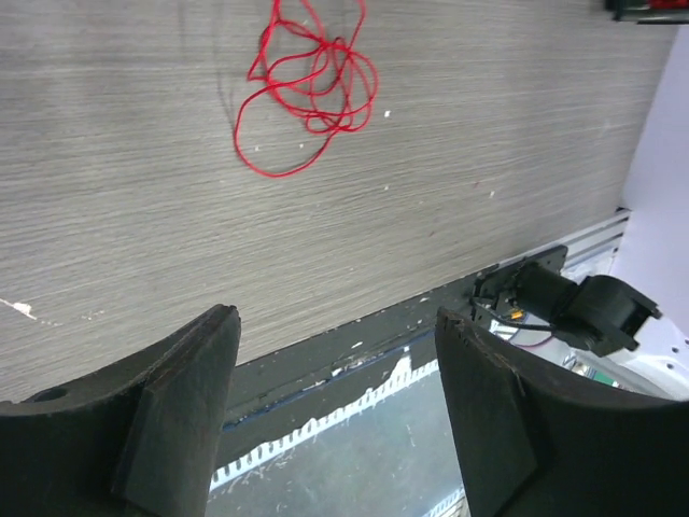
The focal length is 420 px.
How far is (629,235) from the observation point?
73.9 cm

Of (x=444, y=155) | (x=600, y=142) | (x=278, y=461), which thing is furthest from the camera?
(x=600, y=142)

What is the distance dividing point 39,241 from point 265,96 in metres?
0.157

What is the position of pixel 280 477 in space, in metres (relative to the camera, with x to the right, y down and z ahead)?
(-0.067, 0.224, 0.434)

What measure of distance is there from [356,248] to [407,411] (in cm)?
26.8

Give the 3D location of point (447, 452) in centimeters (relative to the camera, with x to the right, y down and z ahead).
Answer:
(15.9, 30.1, 65.9)

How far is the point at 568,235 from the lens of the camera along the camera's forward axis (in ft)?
2.036

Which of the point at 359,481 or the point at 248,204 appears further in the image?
the point at 359,481

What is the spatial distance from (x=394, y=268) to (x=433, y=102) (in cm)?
15.6

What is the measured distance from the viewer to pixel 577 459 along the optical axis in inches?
2.37

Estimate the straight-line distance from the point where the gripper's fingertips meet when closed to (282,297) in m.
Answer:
0.204

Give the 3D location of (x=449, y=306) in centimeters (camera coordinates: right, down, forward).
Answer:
(12.3, 5.4, 50.2)

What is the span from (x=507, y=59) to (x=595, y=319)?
0.954ft

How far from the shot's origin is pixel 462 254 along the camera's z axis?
475mm

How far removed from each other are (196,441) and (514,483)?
0.241 feet

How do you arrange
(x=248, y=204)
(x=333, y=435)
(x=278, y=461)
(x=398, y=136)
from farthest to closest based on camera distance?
(x=333, y=435)
(x=278, y=461)
(x=398, y=136)
(x=248, y=204)

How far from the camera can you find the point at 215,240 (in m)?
0.292

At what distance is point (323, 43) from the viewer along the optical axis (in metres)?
0.279

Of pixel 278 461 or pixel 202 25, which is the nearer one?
pixel 202 25

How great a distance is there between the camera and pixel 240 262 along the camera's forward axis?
1.018 feet

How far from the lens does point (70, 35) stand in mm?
203

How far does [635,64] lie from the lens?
0.539 metres

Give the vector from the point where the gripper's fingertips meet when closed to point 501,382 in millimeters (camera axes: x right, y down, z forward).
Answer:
(36, 7, -62)

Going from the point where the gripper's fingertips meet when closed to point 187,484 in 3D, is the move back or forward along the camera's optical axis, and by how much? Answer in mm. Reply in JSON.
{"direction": "back", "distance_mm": 50}

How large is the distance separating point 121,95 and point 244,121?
0.072m

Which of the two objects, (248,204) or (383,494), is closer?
(248,204)

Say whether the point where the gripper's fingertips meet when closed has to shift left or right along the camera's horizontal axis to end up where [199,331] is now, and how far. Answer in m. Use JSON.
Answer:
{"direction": "left", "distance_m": 0.036}
